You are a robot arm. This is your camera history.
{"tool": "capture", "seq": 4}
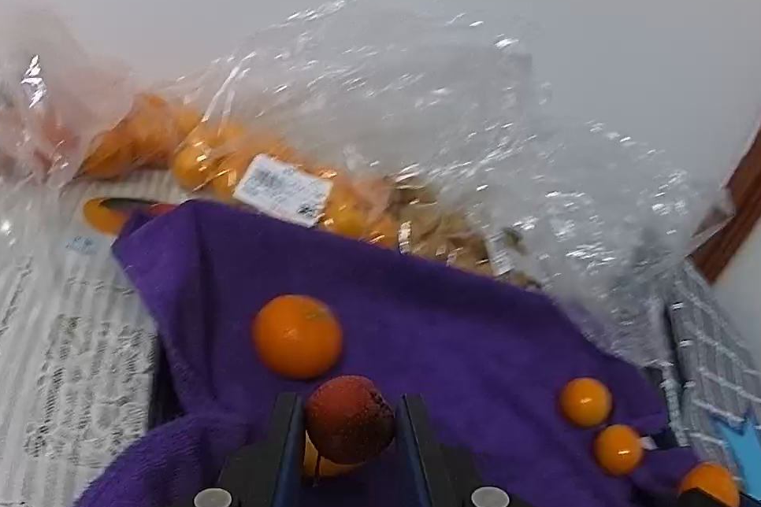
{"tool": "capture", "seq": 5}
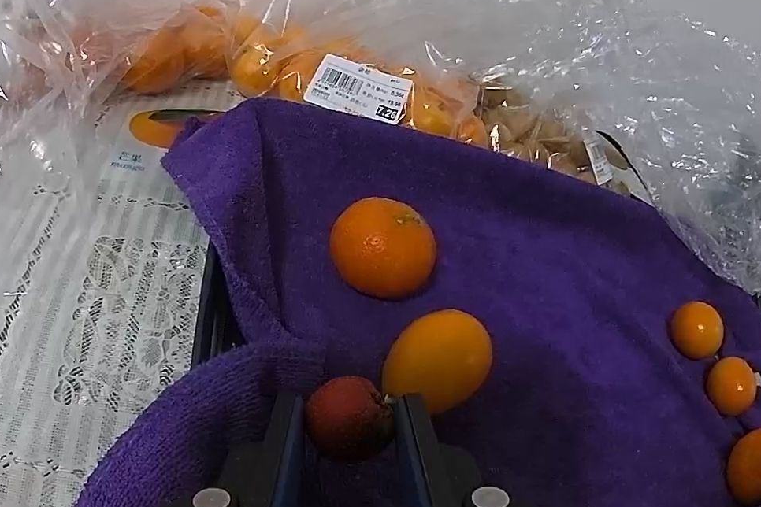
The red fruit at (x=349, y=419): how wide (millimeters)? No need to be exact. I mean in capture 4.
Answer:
About 21 mm
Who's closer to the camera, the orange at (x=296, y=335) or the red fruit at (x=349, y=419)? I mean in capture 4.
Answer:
The red fruit
